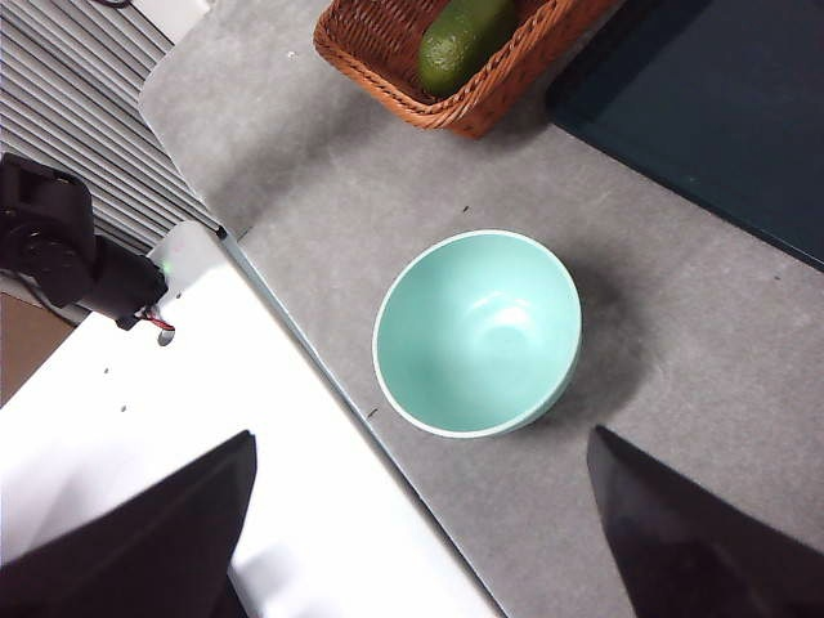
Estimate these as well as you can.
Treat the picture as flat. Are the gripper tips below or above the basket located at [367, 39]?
below
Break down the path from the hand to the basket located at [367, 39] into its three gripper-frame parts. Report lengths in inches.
left 1.8 inches, then up 4.1 inches, then forward 17.1 inches
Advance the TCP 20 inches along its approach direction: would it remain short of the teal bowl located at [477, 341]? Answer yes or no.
no
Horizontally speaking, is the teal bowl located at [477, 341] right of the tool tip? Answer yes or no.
yes
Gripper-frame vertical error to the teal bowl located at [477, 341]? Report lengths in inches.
down 3.2 inches
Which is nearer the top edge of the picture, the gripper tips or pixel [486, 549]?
the gripper tips
